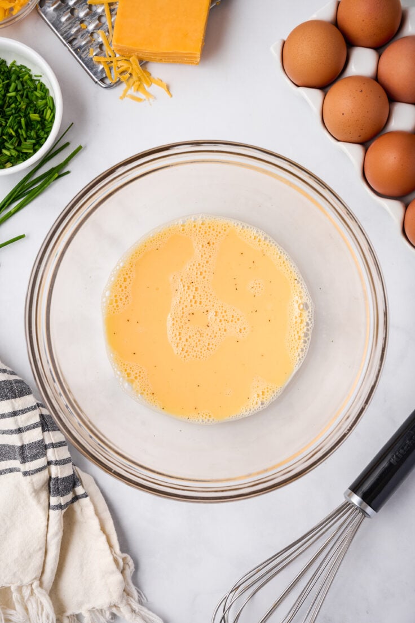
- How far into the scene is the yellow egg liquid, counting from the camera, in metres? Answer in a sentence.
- Along the camera's viewing axis, the yellow egg liquid is 0.484 m out.
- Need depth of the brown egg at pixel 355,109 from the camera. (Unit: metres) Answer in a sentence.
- The photo places the brown egg at pixel 355,109 at a depth of 0.453 m.
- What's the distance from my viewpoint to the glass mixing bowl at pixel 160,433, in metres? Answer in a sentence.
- Seen from the camera, the glass mixing bowl at pixel 160,433 lies at a depth of 0.487 m.
